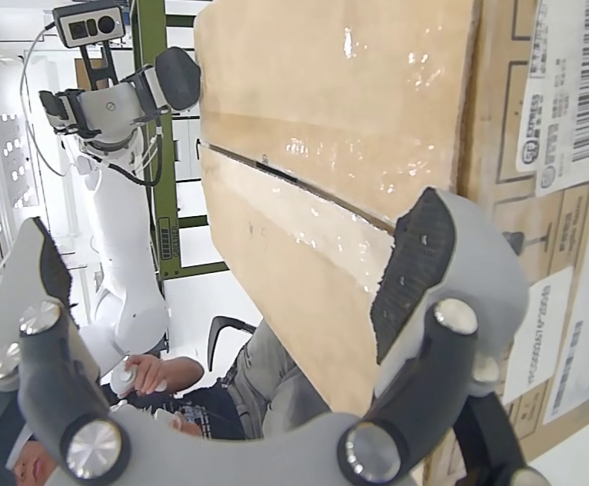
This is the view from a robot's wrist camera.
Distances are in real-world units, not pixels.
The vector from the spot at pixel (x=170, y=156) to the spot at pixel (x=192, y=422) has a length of 64.1 centimetres.
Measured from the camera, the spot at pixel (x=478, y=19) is 8.5 centimetres away.
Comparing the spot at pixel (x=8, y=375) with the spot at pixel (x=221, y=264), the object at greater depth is the spot at pixel (x=221, y=264).
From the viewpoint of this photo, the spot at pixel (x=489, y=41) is 8.7 centimetres away.
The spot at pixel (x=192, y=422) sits 90.8 centimetres from the camera.
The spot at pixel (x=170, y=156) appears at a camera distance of 75.3 centimetres.
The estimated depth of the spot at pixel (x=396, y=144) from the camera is 11.8 centimetres.
